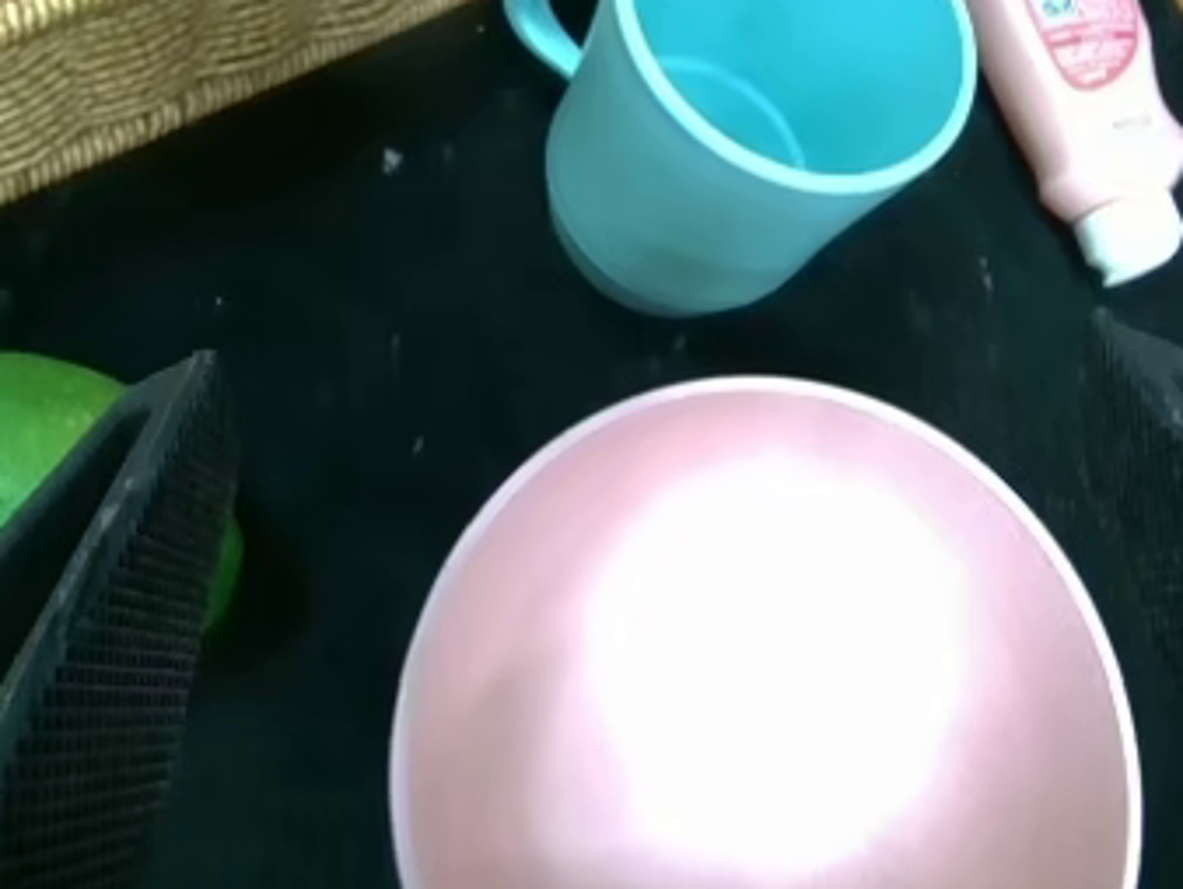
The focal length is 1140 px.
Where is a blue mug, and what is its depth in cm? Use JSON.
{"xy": [771, 71], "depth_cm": 29.7}
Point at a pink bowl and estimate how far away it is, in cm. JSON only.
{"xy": [771, 778], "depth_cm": 27.2}
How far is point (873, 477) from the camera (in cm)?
24.9
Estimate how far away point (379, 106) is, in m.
0.307
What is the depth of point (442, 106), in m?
0.312
